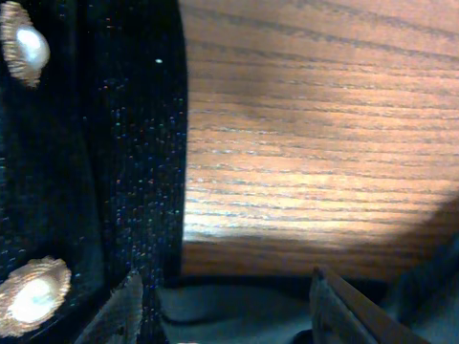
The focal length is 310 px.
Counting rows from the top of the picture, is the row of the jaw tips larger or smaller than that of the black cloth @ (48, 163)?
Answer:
Larger.
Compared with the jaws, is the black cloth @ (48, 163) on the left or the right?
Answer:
Left.
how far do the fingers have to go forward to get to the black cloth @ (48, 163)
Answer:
0.5in.
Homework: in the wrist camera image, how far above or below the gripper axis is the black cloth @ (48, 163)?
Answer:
Up by 1.3in.
